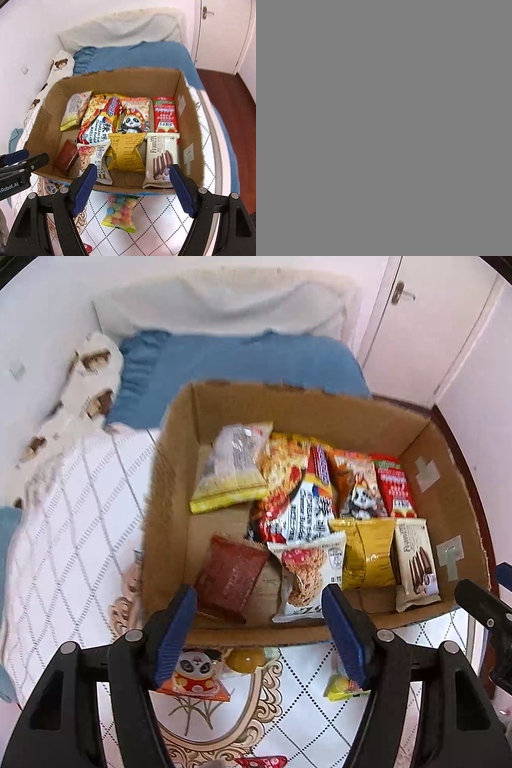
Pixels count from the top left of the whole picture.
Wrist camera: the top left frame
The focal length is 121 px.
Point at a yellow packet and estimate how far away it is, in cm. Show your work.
Position in the image: (126, 152)
Edge pixels: (124, 170), (126, 132)
Apparent span = sqrt((126 - 124)^2 + (170 - 132)^2) = 38 px
Actual span: about 7.9 cm
Depth = focal length * actual span / apparent span = 121 * 7.9 / 38 = 25.2 cm
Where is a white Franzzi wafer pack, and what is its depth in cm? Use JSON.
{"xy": [162, 158], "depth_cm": 23.2}
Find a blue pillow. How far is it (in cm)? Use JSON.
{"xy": [133, 55], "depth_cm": 104.2}
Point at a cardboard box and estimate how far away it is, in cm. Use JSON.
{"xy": [41, 126], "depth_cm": 24.3}
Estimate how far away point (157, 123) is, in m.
0.292
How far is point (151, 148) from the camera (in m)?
0.242
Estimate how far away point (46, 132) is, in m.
0.259
